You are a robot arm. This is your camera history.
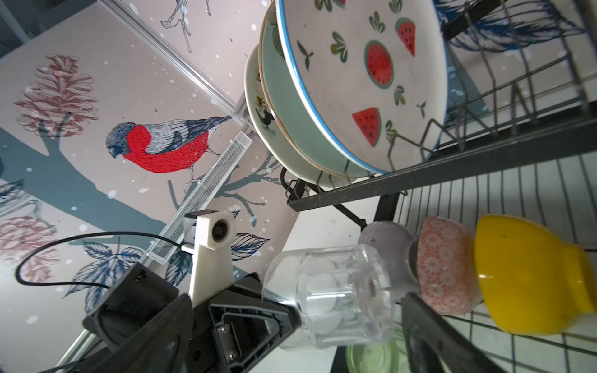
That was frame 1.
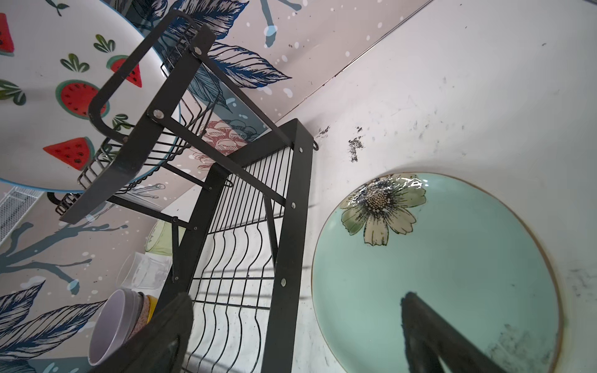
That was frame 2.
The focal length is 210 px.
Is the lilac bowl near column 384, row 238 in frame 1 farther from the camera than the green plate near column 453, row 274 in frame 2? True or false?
true
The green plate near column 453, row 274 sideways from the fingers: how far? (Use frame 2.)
right: 0.146 m
